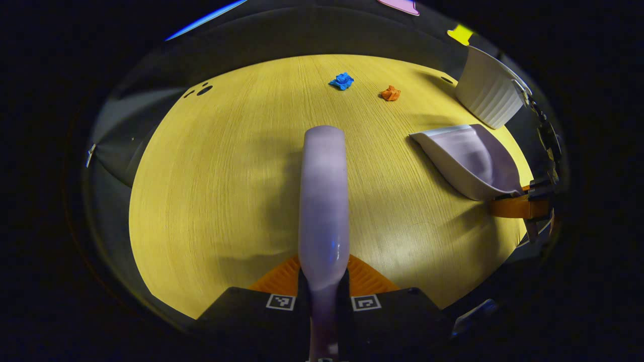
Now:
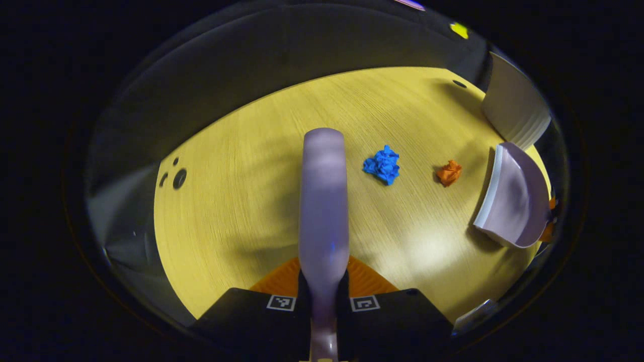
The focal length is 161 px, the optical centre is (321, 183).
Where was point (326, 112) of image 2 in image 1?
[320, 68]
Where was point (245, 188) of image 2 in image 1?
[248, 93]
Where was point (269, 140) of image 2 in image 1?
[277, 74]
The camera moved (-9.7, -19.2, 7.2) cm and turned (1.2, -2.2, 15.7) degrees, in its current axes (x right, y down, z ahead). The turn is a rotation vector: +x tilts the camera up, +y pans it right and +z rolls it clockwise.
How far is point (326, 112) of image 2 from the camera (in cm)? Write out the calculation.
Same point in image 1: (320, 68)
Lens distortion: too large to triangulate
Depth by eye ≈ 27.2 cm
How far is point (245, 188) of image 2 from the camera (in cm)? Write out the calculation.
Same point in image 1: (248, 93)
Lens distortion: too large to triangulate
Depth by eye ≈ 23.7 cm
